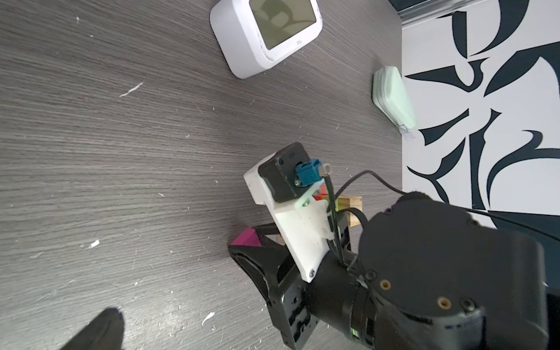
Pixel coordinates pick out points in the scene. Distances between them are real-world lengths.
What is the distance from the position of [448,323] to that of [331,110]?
15.20 inches

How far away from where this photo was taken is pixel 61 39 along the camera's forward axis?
0.566 feet

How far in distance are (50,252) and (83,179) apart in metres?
0.05

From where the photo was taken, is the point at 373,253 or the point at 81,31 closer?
the point at 373,253

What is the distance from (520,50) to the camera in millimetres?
664

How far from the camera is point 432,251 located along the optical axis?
135mm

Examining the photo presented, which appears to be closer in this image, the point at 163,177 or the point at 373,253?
the point at 373,253

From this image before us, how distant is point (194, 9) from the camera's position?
0.851 ft

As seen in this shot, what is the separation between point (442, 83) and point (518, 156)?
224mm

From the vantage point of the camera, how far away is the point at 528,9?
25.97 inches

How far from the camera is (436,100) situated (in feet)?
2.47

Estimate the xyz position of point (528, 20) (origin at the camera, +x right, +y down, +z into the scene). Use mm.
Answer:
(529, -314, 660)

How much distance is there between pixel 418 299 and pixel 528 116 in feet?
2.36

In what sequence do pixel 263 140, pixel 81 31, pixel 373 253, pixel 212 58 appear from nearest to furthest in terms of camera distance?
pixel 373 253 < pixel 81 31 < pixel 212 58 < pixel 263 140

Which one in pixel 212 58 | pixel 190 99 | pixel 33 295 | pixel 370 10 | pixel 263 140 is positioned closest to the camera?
pixel 33 295

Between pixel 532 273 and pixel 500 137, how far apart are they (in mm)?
682

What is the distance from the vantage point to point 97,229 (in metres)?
0.19

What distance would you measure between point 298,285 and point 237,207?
4.60 inches

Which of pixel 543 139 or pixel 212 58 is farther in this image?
pixel 543 139

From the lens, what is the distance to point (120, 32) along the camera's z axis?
0.20 meters

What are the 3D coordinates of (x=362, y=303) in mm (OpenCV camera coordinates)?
(53, 79, 194)

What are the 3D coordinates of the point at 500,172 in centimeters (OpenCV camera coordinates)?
(47.7, -0.6, 67.5)

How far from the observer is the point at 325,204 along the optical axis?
21.9cm
